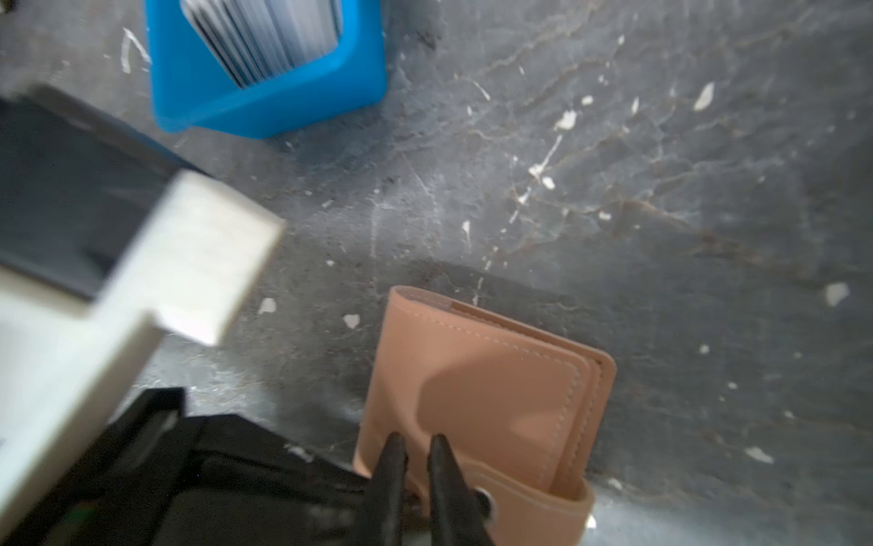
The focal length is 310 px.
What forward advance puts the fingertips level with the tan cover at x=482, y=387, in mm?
13 millimetres

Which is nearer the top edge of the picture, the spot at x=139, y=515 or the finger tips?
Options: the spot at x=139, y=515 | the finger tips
the finger tips

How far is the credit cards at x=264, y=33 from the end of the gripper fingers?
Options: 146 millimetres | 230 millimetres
146 millimetres

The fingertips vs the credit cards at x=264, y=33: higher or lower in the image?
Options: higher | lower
lower

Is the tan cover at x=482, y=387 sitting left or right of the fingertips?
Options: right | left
right

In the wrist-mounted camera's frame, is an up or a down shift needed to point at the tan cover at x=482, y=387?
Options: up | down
up

